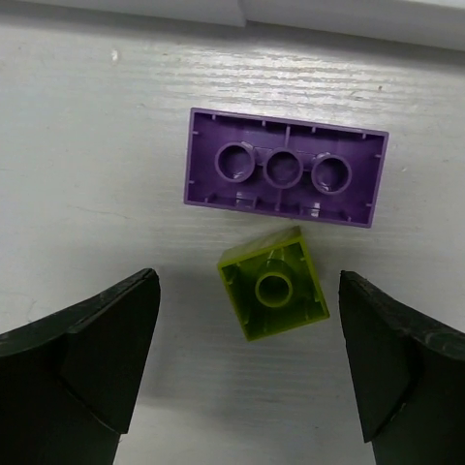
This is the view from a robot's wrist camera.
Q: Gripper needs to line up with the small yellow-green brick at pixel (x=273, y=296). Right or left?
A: right
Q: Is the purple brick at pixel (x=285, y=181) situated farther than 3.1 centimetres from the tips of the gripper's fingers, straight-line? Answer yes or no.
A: yes
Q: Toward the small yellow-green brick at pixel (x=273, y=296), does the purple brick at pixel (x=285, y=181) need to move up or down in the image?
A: down
